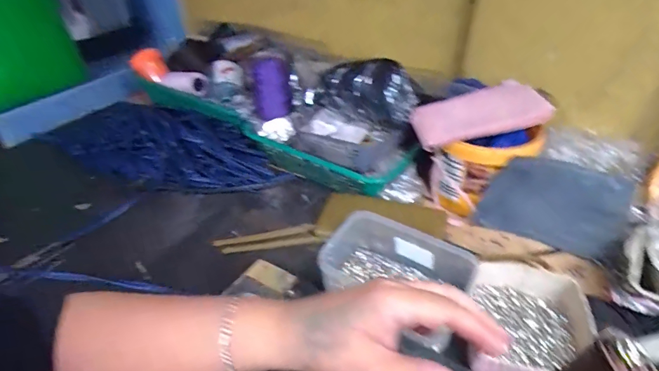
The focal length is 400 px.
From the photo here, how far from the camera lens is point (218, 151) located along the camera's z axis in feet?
2.625

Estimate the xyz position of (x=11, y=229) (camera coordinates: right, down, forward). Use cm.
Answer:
(-57.3, 7.8, 71.5)

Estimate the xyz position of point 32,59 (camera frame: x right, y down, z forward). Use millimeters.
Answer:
(-895, -379, 1193)

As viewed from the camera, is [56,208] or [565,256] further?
[56,208]

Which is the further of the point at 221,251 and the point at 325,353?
the point at 221,251

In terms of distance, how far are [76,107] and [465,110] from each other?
107.1 centimetres

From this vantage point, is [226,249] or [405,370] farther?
[226,249]

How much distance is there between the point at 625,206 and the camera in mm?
641

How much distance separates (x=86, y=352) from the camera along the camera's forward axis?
0.255m

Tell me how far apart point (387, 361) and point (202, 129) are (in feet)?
2.323

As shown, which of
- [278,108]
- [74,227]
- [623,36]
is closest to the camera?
[623,36]

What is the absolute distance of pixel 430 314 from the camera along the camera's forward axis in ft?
0.734

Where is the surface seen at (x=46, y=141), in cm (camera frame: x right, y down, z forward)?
(-65.2, -10.2, 91.3)

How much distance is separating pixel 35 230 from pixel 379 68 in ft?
2.250

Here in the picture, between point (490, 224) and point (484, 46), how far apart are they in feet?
1.083

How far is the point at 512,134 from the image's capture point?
0.647 m

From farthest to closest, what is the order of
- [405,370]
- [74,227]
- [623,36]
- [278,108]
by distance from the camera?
[278,108] > [74,227] > [623,36] > [405,370]

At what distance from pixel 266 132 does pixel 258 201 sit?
0.170m

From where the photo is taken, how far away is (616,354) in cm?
18.8

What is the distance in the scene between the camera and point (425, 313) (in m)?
0.224

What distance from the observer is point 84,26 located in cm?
130.7

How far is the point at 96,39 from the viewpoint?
1289 mm

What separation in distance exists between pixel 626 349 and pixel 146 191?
0.768 metres
